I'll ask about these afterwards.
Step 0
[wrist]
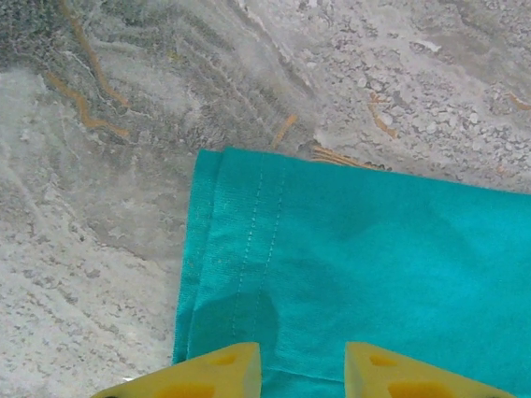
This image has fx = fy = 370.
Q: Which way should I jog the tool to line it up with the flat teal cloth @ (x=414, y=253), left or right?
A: Right.
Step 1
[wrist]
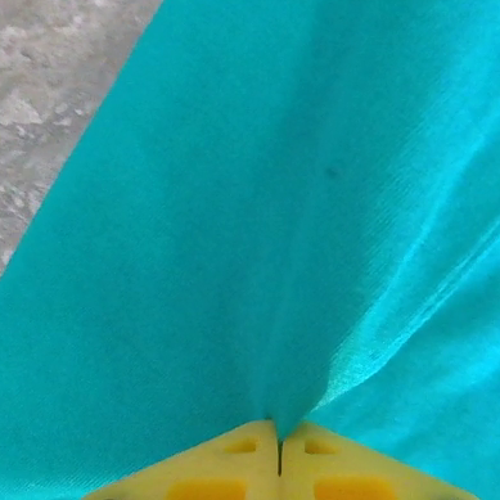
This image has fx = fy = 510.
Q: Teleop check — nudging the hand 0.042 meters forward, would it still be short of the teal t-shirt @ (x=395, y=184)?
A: Nope
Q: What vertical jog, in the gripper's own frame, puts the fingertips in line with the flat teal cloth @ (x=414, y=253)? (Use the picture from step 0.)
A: It's 0.010 meters up.
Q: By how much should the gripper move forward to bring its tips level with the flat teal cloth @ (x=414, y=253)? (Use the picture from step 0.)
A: 0.038 meters.
